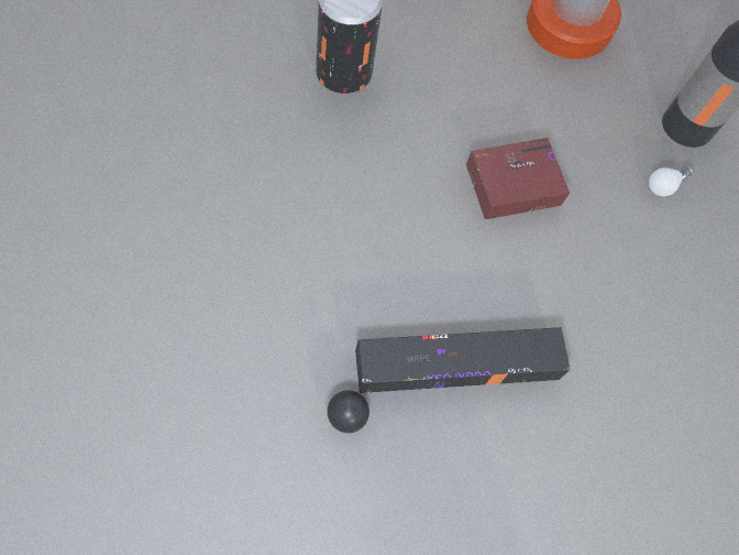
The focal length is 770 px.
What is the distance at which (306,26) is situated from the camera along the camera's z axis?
92.6 cm

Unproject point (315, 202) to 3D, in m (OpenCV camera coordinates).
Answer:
(-0.059, -0.081, 0.830)

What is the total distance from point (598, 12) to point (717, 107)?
0.175m

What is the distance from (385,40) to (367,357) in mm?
412

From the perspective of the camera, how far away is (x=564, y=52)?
927mm

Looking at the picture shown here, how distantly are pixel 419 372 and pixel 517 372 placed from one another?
0.093 meters

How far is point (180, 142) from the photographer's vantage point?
84.6cm

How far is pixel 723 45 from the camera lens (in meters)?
0.787

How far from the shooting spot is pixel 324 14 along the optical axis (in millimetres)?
787

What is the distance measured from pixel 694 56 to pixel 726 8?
0.096 metres

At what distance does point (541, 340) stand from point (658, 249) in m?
0.194

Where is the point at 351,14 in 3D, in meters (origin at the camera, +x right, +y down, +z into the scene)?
(-0.019, -0.266, 0.782)

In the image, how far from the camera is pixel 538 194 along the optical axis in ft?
2.705

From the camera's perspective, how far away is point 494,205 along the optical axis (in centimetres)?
81.4

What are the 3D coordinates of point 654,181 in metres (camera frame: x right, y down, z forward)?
(0.308, -0.104, 0.853)

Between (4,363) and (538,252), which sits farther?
(538,252)

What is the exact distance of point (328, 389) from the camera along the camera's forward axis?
2.455ft

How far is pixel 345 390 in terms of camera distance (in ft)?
2.367

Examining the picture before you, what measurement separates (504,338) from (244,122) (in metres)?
0.374
